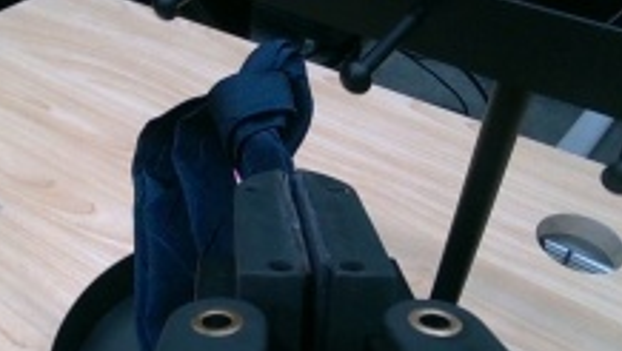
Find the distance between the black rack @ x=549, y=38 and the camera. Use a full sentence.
The distance from the camera to the black rack @ x=549, y=38 is 176 mm.
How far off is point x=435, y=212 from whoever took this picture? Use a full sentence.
From the look of it, point x=435, y=212 is 399 mm from the camera.
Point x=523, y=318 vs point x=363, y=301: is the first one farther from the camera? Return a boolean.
true
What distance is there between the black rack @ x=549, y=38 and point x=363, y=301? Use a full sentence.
As the crow flies, the black rack @ x=549, y=38 to point x=363, y=301 is 123 mm.
